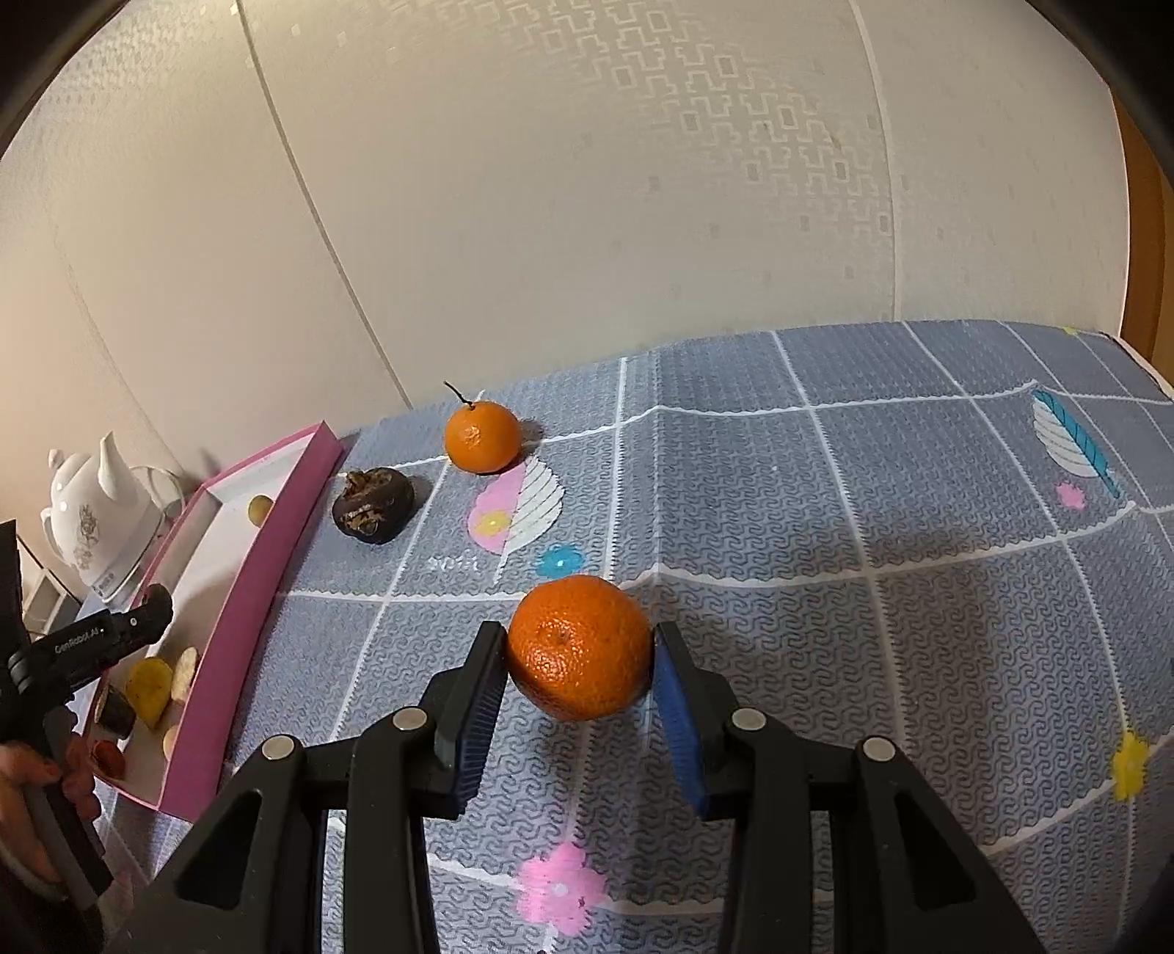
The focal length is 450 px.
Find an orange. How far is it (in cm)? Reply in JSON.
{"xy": [580, 637], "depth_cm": 10.3}
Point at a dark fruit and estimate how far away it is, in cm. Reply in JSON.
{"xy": [373, 508], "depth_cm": 21.5}
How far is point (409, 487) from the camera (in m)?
0.233
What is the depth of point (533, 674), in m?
0.104
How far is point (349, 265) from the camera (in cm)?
26.2
